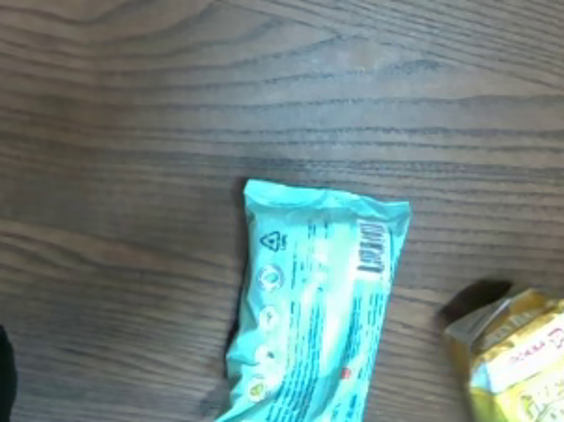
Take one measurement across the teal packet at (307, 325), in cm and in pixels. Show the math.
Physical span ≈ 6.7 cm
Endpoints: (239, 314), (379, 337)
Apparent span = sqrt((379 - 239)^2 + (337 - 314)^2) = 142 px
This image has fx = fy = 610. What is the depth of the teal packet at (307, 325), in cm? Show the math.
Distance = focal length * physical span / apparent span = 610 * 6.7 / 142 = 28.8 cm
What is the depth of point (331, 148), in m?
0.31
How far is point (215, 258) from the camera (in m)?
0.30
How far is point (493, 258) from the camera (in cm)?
32.7
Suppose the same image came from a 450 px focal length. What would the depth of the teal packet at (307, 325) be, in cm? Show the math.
Distance = focal length * physical span / apparent span = 450 * 6.7 / 142 = 21.2 cm
